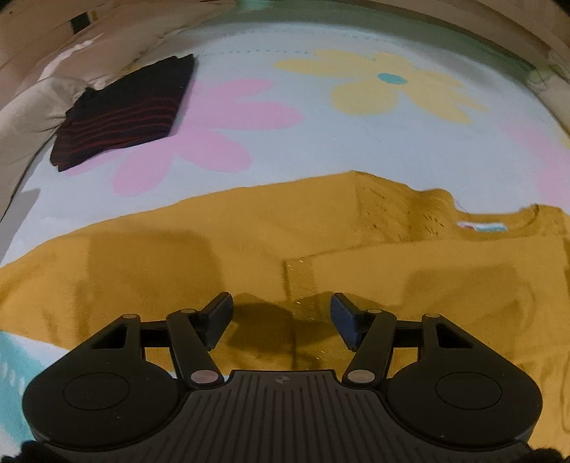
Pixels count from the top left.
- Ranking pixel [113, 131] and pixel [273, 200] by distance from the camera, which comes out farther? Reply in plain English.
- In this photo, of pixel [113, 131] and pixel [273, 200], the more distant one is pixel [113, 131].
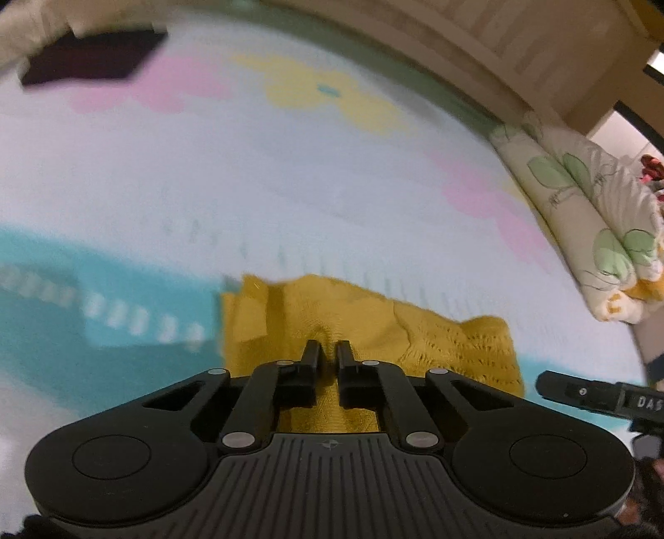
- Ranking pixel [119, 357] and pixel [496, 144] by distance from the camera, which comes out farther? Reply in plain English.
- In this photo, of pixel [119, 357] and pixel [496, 144], the more distant one is pixel [496, 144].
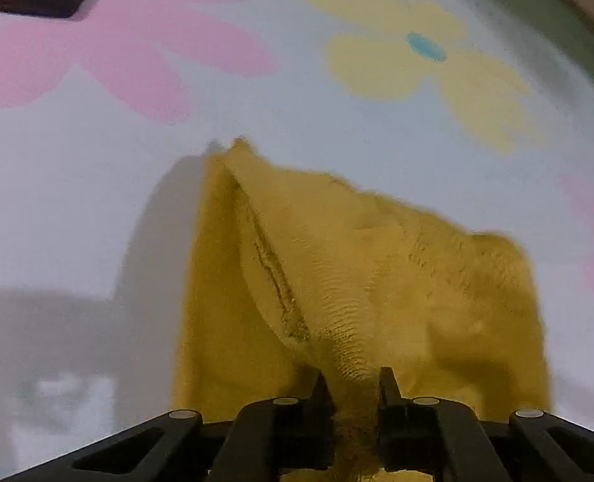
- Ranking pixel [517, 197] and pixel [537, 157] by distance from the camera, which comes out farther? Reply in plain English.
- In this photo, of pixel [517, 197] and pixel [537, 157], the more distant one is pixel [537, 157].
